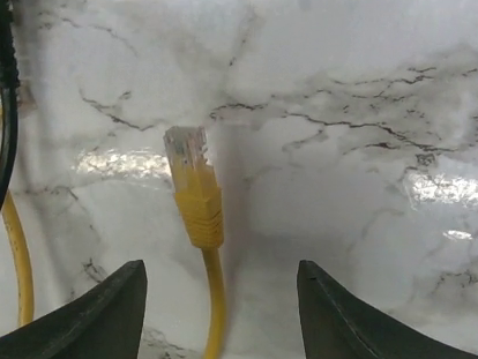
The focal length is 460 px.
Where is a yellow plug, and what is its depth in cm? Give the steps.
Location: (198, 194)
Opposite edges: (176, 191), (218, 183)
Size in the image = sqrt((218 - 176)**2 + (191 - 183)**2) = 43 px
Physical size ~ 1.4 cm
Distance = focal length * physical size / size in the image = 460 * 1.4 / 43 = 15.0 cm
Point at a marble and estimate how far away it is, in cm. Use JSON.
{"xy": [395, 92], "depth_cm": 14.0}
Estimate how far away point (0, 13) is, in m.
0.146
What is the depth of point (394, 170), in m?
0.148
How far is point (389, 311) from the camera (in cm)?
16.7
